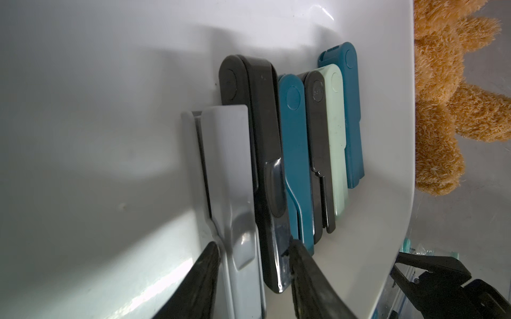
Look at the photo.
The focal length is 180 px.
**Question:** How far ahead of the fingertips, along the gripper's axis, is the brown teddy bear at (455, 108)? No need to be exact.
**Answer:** Around 21 centimetres forward.

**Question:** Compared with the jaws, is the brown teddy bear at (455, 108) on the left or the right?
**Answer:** I'm going with right.

